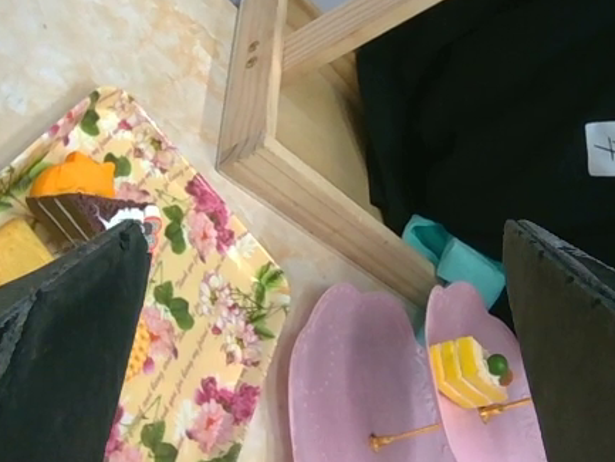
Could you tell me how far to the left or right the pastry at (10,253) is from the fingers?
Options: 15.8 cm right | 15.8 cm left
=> 15.8 cm left
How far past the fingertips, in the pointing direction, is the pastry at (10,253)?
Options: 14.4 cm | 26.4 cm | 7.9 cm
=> 7.9 cm
